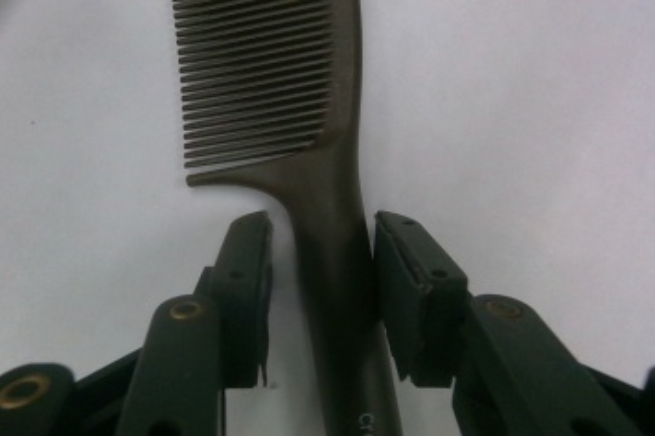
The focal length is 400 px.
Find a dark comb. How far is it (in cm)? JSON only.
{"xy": [254, 43], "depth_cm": 11.1}
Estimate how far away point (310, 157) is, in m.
0.106
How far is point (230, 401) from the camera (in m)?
0.109
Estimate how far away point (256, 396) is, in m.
0.109
